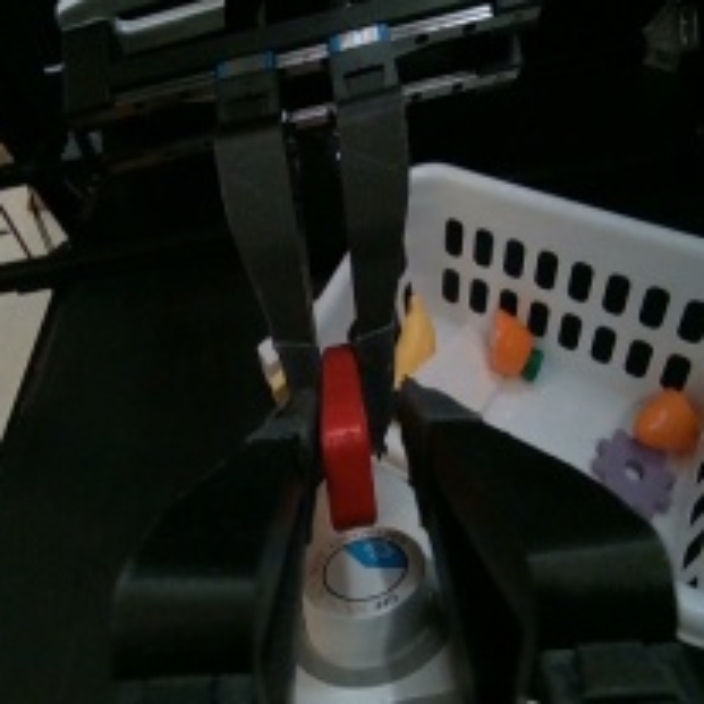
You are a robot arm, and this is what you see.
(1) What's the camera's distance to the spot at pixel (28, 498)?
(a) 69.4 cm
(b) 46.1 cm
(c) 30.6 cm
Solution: b
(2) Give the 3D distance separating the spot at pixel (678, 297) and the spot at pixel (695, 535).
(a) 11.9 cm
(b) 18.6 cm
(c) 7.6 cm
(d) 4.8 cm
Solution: a
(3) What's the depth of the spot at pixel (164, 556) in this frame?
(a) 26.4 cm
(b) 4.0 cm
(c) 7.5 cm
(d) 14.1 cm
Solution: c
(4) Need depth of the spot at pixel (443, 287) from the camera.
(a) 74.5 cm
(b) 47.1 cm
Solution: b
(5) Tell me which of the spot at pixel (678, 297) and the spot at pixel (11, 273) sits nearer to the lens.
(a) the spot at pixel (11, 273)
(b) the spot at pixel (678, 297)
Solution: b
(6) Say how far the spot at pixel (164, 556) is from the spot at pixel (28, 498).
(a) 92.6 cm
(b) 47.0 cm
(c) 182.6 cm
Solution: b
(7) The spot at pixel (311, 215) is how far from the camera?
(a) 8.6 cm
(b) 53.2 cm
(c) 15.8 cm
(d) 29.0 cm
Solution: b
